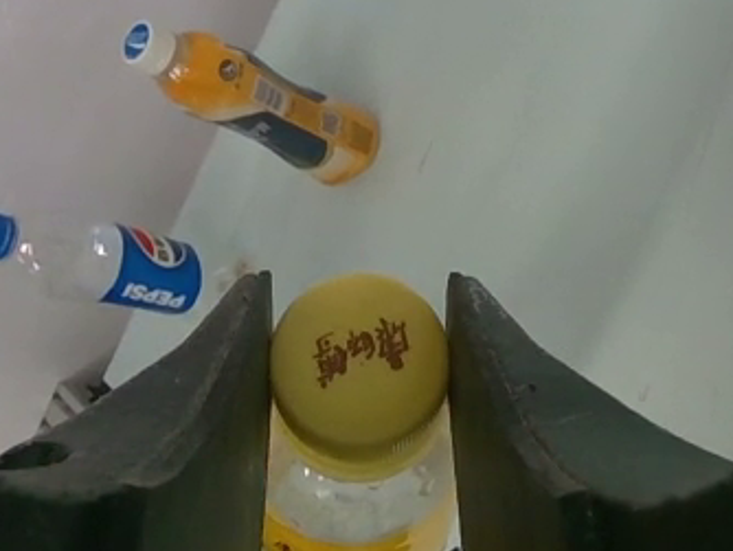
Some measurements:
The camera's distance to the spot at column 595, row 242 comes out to 551 millimeters.
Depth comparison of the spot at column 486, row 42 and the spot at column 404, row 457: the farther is the spot at column 486, row 42.
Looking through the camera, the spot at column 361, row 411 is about 129 millimeters away.
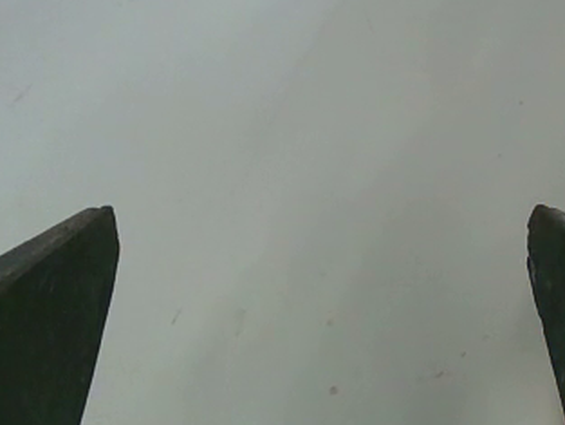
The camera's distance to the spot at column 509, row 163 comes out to 428 millimeters.
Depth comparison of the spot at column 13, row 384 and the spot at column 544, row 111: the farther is the spot at column 544, row 111.
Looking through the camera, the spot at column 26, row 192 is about 504 millimeters away.
